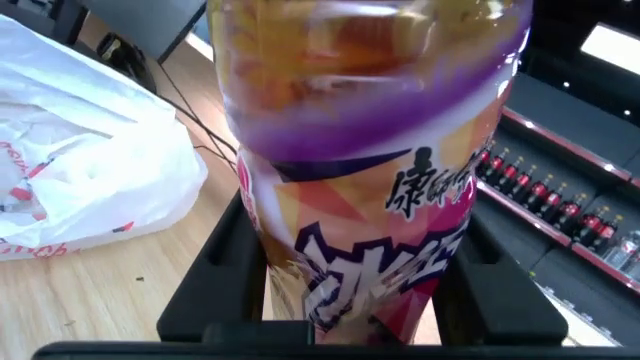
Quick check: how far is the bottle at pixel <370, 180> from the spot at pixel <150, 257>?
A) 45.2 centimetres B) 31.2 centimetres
B) 31.2 centimetres
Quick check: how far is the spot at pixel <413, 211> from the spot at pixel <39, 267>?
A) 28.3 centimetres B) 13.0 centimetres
A) 28.3 centimetres
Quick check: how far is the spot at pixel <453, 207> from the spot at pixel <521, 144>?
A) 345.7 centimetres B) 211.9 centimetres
B) 211.9 centimetres
